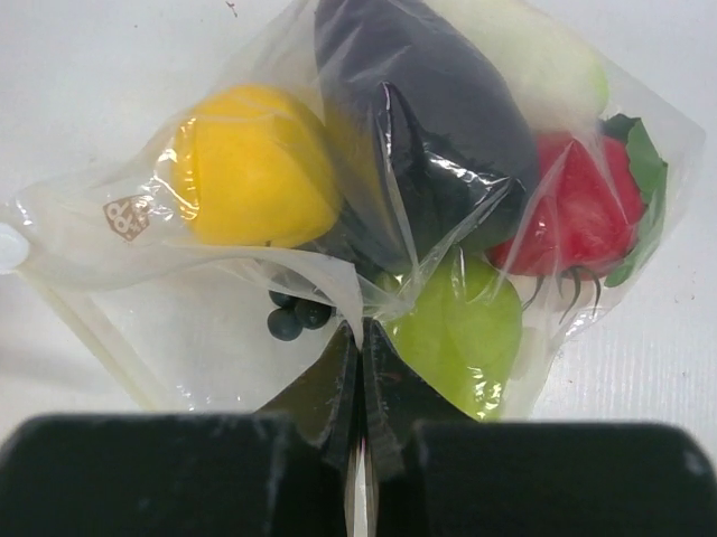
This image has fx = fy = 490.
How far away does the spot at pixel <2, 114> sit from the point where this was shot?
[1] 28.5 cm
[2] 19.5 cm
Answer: 1
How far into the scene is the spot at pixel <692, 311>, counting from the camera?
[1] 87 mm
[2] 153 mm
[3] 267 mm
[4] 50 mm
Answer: 3
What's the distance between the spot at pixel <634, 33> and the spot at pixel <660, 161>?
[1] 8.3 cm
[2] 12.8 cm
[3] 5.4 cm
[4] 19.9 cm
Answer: 1
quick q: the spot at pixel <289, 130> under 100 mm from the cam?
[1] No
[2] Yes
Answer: 1
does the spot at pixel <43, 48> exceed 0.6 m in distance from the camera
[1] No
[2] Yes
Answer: 1
